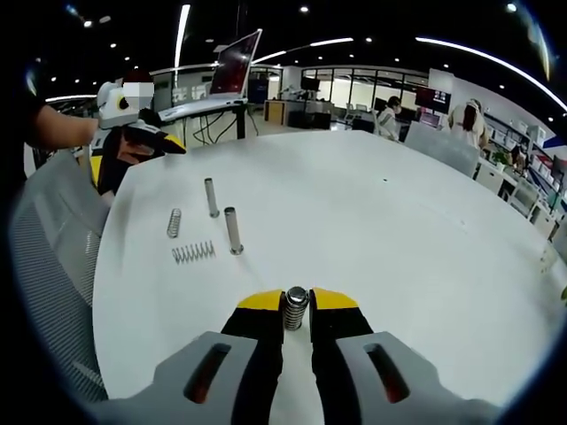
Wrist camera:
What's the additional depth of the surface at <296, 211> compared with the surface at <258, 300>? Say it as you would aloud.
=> one hundred ninety-four millimetres
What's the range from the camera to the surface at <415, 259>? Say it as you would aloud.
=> two hundred three millimetres
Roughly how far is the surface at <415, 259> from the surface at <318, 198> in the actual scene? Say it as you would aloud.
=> one hundred eighty-six millimetres
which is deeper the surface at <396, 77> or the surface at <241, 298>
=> the surface at <396, 77>
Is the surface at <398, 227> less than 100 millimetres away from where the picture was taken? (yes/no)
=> no
